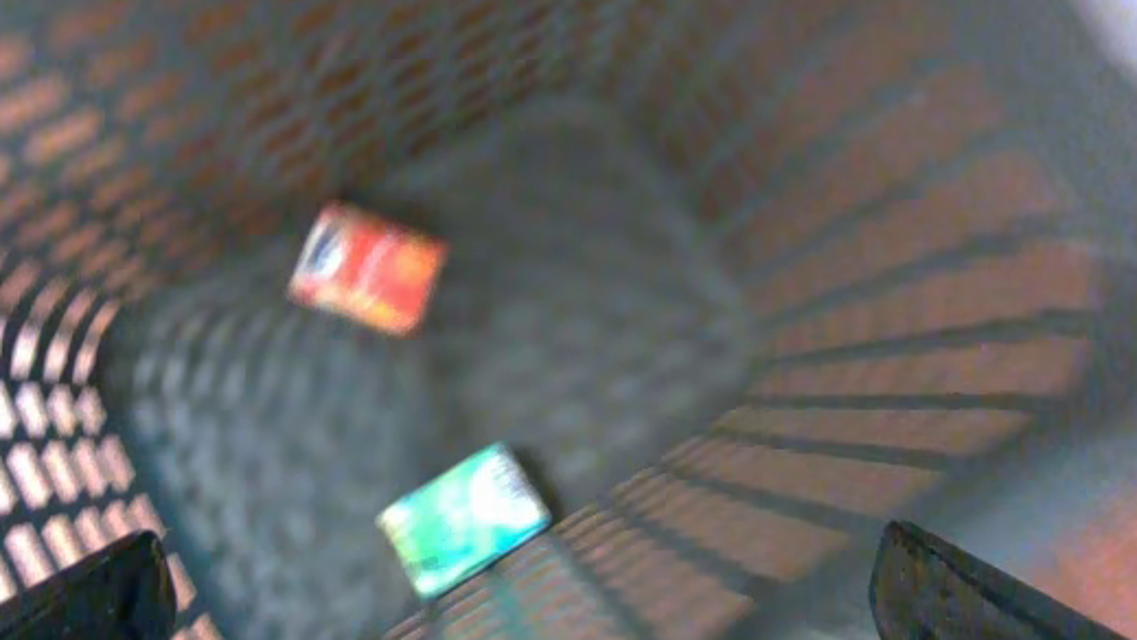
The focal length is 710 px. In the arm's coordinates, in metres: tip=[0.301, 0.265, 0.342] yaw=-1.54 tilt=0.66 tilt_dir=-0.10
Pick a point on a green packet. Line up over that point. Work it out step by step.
Green packet: pixel (474, 513)
Where the gripper would land: (470, 485)
Offset right in the image ≈ 0.003 m
Offset up in the image ≈ -0.015 m
Image right, in the arm's axes = (cos(yaw), sin(yaw)) = (cos(-1.54), sin(-1.54)) = (0.031, -1.000)
Image up, in the arm's axes = (-sin(yaw), cos(yaw)) = (1.000, 0.031)
Move = offset right × image right + offset up × image up = 0.003 × (0.031, -1.000) + (-0.015) × (1.000, 0.031) = (-0.015, -0.003) m
Goal = tip + move = (0.301, 0.265) + (-0.015, -0.003) = (0.286, 0.262) m
Length of the move = √((-0.015)² + (-0.003)²) = 0.015 m
Lined up before moving (within 0.02 m)? 0.015 < 0.02, so yes
